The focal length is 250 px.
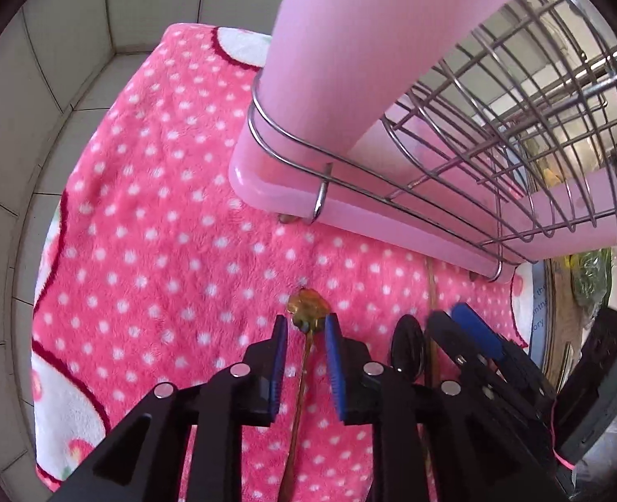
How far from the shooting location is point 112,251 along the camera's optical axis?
0.115 metres

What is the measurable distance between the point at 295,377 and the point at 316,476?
86 mm

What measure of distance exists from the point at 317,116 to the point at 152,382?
158 millimetres

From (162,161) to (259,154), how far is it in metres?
0.069

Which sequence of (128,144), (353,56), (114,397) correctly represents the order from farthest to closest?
(128,144), (114,397), (353,56)

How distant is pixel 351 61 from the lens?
0.062 metres

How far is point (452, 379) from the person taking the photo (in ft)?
0.589

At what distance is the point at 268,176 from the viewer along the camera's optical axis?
0.124m

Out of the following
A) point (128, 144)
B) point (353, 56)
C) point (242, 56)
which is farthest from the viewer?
point (242, 56)

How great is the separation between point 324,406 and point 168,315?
11.1 cm

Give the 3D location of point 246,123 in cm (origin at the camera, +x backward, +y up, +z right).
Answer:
(-12.4, 7.0, -3.4)

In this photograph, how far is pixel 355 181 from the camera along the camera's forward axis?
135mm

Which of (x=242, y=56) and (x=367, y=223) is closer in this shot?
(x=367, y=223)

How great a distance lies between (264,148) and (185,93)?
9.9 centimetres

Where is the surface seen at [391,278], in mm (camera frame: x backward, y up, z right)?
(-177, -20, 61)

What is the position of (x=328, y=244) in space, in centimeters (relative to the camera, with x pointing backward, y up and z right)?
(-16.4, 0.4, 1.3)

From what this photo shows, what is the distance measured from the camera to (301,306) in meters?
0.147

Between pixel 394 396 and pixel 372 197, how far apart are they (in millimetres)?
102

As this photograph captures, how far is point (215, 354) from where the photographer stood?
0.127 metres

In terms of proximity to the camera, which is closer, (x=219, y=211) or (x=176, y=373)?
(x=176, y=373)

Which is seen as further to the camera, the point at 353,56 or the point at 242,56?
the point at 242,56

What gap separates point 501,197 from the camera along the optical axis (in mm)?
187

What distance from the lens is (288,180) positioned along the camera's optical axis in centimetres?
12.6
